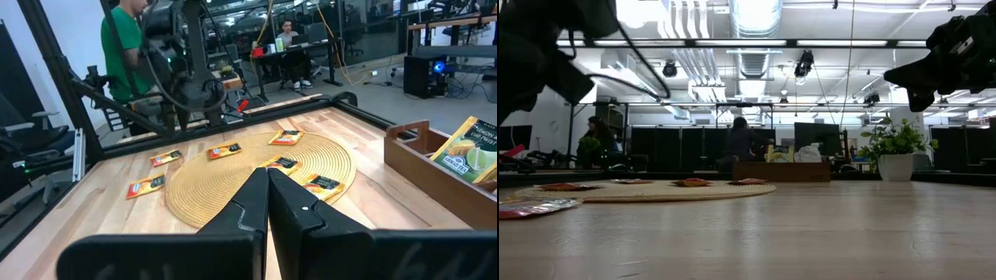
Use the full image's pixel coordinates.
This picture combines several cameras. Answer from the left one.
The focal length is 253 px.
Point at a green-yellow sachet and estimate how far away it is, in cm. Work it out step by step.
Pixel: (470, 152)
Endpoints: (456, 174), (490, 123)
Span in the image = sqrt((490 - 456)^2 + (174 - 123)^2) = 61 px
True span: about 7.1 cm
Distance = focal length * true span / span in the image = 253 * 7.1 / 61 = 29.4 cm
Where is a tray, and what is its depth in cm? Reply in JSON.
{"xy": [423, 171], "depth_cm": 34.4}
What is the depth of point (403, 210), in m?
0.326
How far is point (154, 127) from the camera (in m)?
0.742
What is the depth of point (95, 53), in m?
3.443
